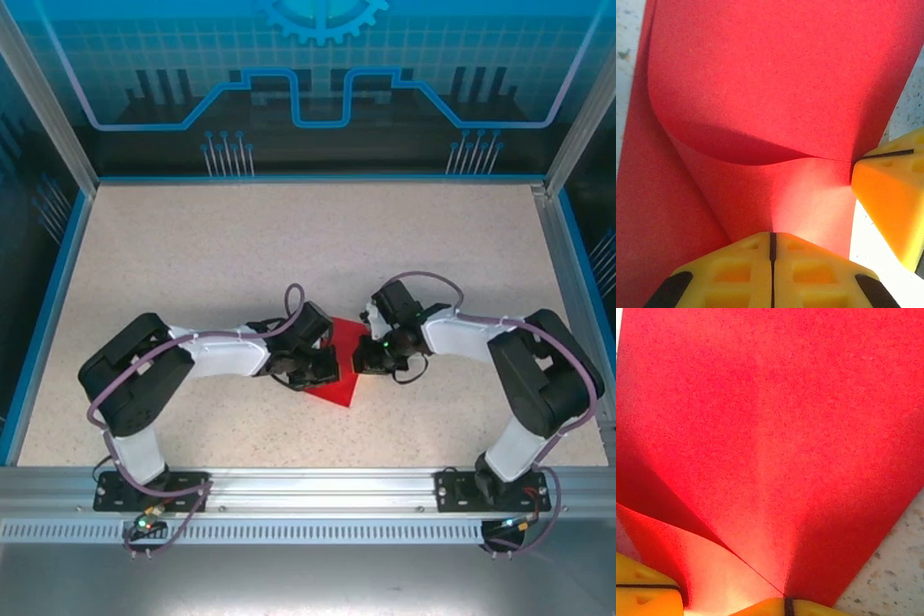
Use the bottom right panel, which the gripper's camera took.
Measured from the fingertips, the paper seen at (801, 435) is 5 cm away.
